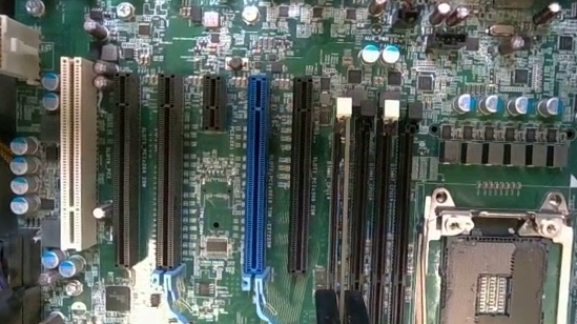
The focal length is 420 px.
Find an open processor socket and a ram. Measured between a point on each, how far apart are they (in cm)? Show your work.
Open processor socket: pixel (492, 288), depth ≈ 20.0 cm
Ram: pixel (342, 205), depth ≈ 19.6 cm
Difference in the image plane ≈ 8.4 cm
Depth difference = 20.0 − 19.6 = 0.4 cm
Straight-line distance = √(difference in the image plane² + depth difference²) = √(8.4² + 0.4²) = 8.4 cm
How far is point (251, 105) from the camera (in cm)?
18.5
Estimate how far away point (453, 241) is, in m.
0.198
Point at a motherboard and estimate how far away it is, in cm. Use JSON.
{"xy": [214, 194], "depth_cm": 19.8}
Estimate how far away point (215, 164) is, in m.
0.197
